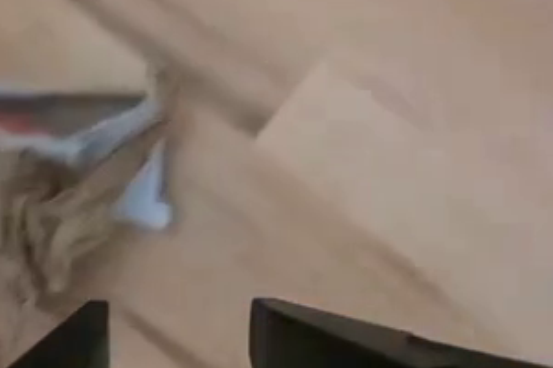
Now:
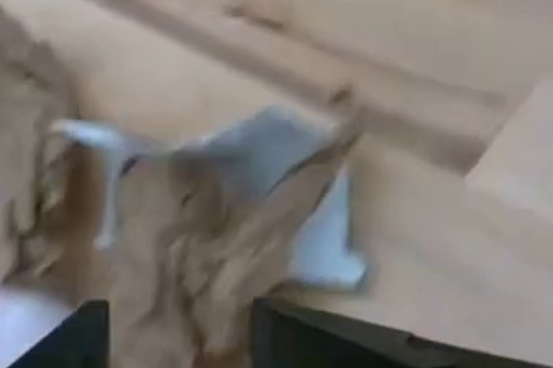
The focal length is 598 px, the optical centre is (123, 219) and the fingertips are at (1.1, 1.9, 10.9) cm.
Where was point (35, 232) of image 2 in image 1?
out of view
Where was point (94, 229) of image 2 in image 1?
out of view
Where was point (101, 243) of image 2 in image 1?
out of view
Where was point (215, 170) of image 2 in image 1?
[51, 133]
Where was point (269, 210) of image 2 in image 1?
[96, 182]
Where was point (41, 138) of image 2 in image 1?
out of view
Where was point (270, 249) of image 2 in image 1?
[99, 213]
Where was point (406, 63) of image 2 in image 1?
[217, 24]
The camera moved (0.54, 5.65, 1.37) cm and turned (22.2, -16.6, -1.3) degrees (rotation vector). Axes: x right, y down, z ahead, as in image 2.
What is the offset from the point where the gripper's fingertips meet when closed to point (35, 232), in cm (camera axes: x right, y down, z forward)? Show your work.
Match in image 1: out of view, so can't triangulate
Estimated depth: about 18.8 cm
Right of the camera = (x - centre x) * depth / focal length = (35 - 123) * 18.8 / 598 = -2.8 cm
Down from the camera = (y - centre y) * depth / focal length = (232 - 219) * 18.8 / 598 = 0.4 cm
From the fingertips = (right, down, depth) - fingertips = (-2.8, 0.4, 18.8) - (1.1, 1.9, 10.9) = (-3.9, -1.5, 7.9) cm
Between the fingers? no
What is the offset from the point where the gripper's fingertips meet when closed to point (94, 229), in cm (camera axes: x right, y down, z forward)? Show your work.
Match in image 1: out of view, so can't triangulate
Estimated depth: about 20.0 cm
Right of the camera = (x - centre x) * depth / focal length = (94 - 123) * 20.0 / 598 = -1.0 cm
Down from the camera = (y - centre y) * depth / focal length = (229 - 219) * 20.0 / 598 = 0.3 cm
From the fingertips = (right, down, depth) - fingertips = (-1.0, 0.3, 20.0) - (1.1, 1.9, 10.9) = (-2.1, -1.6, 9.1) cm
Between the fingers? no
